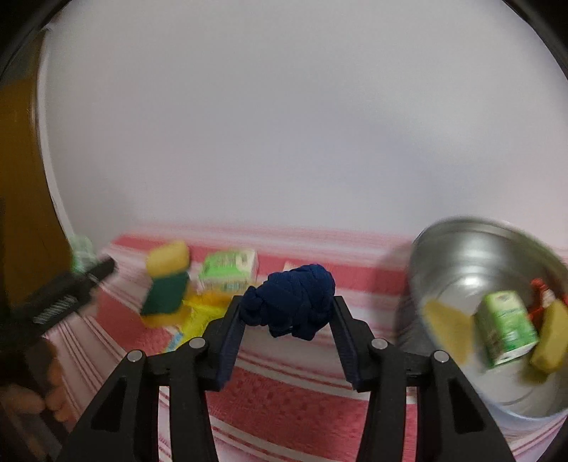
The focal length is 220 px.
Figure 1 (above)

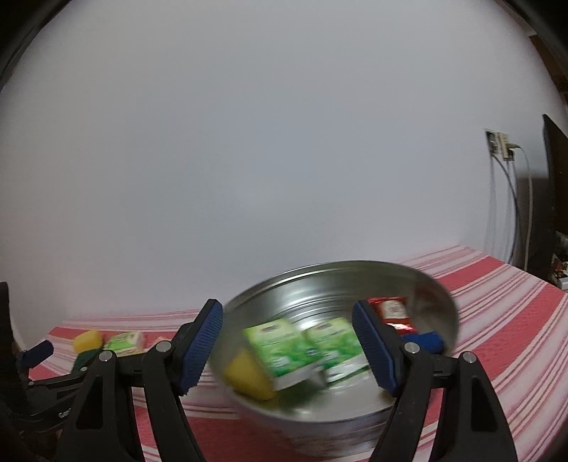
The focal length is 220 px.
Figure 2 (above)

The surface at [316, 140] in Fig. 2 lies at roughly 35.2 centimetres from the camera.
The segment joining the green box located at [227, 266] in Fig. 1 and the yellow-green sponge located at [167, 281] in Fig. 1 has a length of 7.8 centimetres.
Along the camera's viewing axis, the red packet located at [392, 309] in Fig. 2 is 23.2 centimetres out.
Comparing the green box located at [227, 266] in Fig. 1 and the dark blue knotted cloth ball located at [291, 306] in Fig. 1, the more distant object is the green box.
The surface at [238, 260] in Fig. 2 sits 39.7 centimetres from the camera.
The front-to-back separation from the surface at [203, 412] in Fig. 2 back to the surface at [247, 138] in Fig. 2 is 17.7 centimetres.
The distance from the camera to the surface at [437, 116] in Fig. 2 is 34.9 centimetres.
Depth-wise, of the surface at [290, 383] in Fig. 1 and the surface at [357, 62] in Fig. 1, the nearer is the surface at [290, 383] in Fig. 1.
